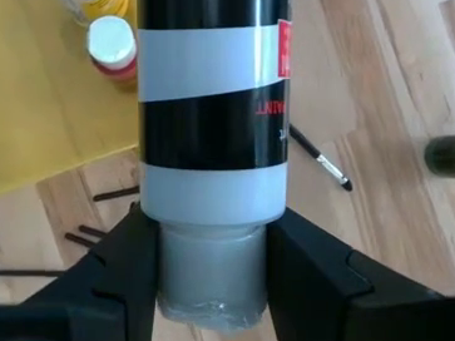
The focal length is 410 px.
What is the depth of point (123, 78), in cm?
27.2
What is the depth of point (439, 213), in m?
0.33
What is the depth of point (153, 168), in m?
0.09
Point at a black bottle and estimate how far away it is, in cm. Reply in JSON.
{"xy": [212, 68], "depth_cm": 7.8}
